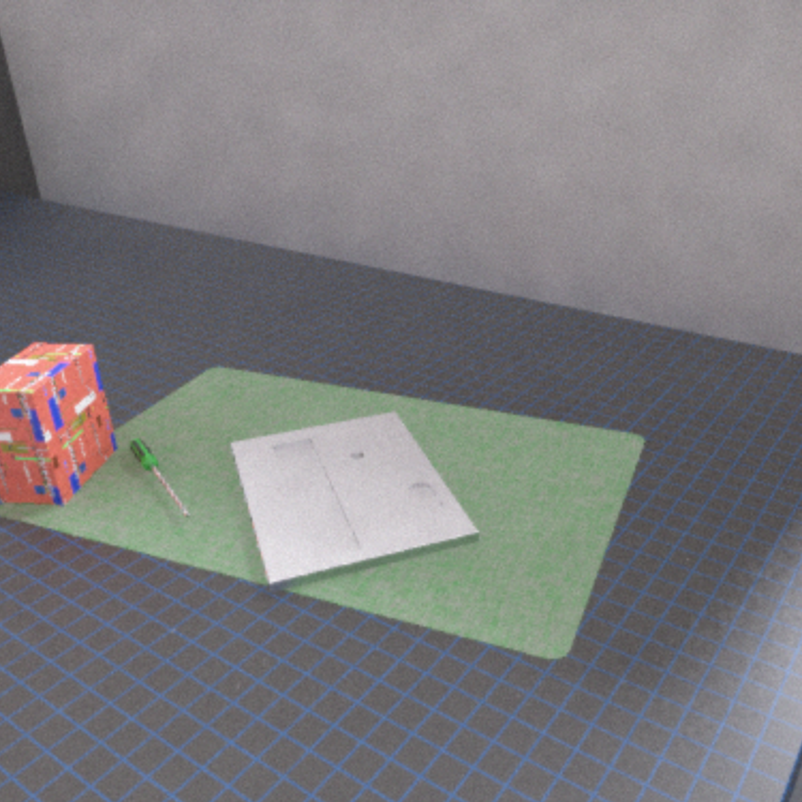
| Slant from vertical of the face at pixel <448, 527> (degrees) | 88 |
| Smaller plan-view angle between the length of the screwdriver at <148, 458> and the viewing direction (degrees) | 30 |
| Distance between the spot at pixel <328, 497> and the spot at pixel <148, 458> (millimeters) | 153 |
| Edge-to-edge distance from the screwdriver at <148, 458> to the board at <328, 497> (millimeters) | 39 |
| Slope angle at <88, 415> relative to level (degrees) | 90 |
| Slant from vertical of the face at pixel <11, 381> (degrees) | 88 |
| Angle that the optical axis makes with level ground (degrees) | 27 |
